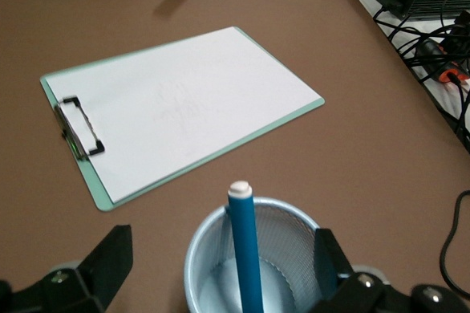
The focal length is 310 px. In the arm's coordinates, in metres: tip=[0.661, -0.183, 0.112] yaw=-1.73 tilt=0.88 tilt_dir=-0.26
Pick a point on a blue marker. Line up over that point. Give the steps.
Blue marker: pixel (245, 256)
Going straight down, the gripper lands at: (215, 293)
Error right in the image ≈ 0.014 m
Error up in the image ≈ 0.001 m
Image right, in the arm's axes = (cos(yaw), sin(yaw)) = (cos(-1.73), sin(-1.73)) = (-0.159, -0.987)
Image up, in the arm's axes = (-sin(yaw), cos(yaw)) = (0.987, -0.159)
Move = error right · image right + error up · image up = 0.014 · (-0.159, -0.987) + 0.001 · (0.987, -0.159) = (-0.001, -0.014) m
New position = tip + move = (0.661, -0.183) + (-0.001, -0.014) = (0.660, -0.197) m
Distance to move = √((-0.001)² + (-0.014)²) = 0.014 m
Lined up before moving (within 0.02 m)? 0.014 < 0.02, so yes
